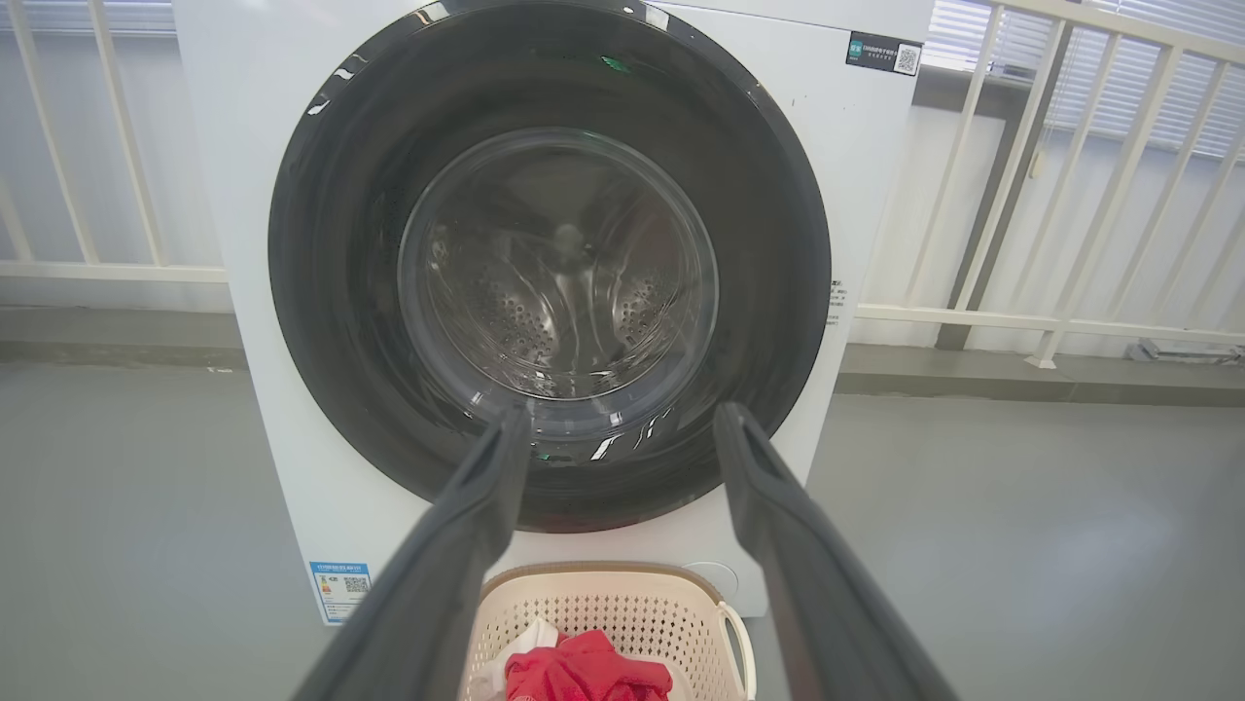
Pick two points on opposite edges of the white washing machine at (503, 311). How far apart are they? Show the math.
Actual span ~ 57.0 cm
Edges: (236, 311), (852, 311)
Apparent span = 852 - 236 = 616 px
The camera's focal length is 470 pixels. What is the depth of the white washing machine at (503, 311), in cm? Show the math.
Distance = focal length * actual span / apparent span = 470 * 57.0 / 616 = 43.5 cm
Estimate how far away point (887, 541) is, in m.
0.808
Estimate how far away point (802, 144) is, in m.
0.400
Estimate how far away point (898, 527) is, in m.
0.842
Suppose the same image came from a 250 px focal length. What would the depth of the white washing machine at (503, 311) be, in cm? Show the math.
Distance = focal length * actual span / apparent span = 250 * 57.0 / 616 = 23.1 cm
